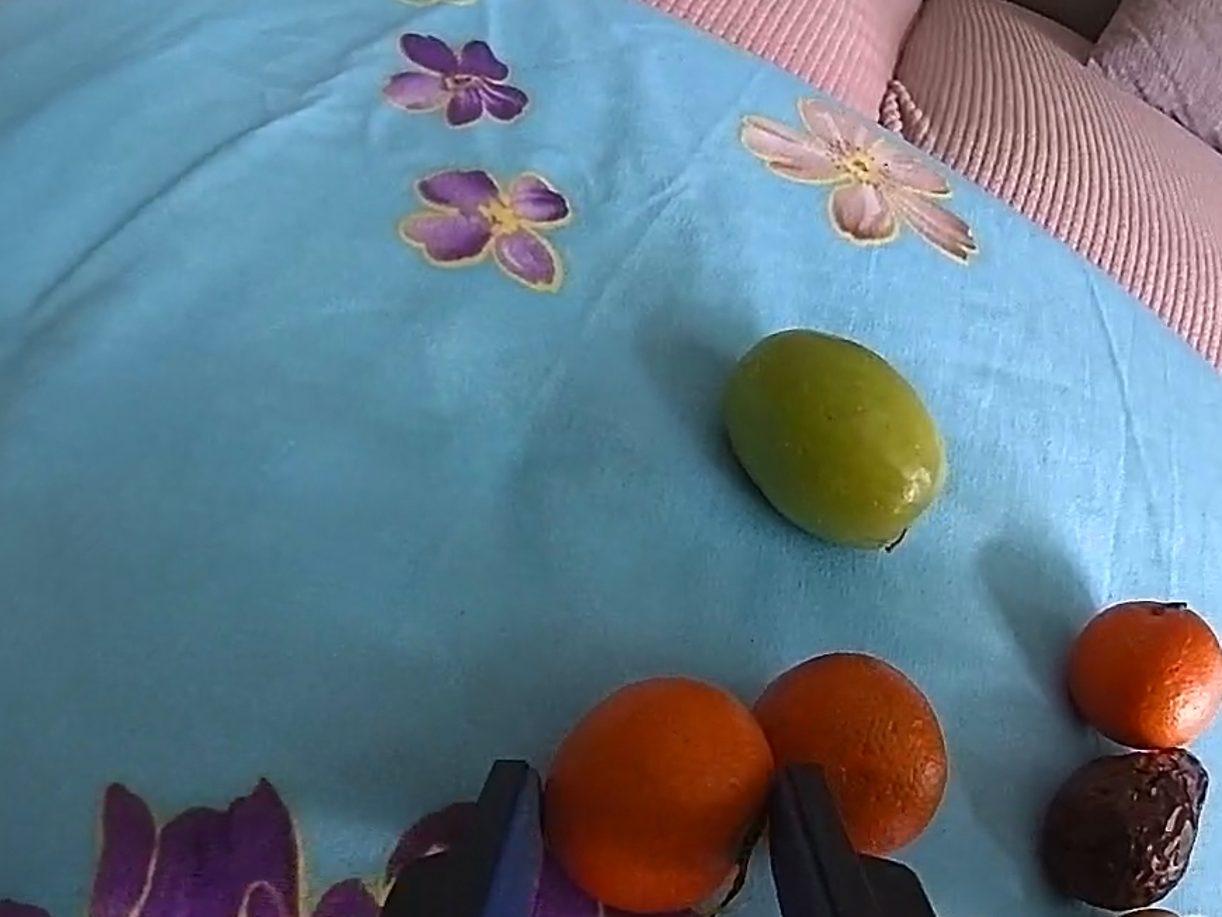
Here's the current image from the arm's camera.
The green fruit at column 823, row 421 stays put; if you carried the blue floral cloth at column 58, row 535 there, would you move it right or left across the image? right
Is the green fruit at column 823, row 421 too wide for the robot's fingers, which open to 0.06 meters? no
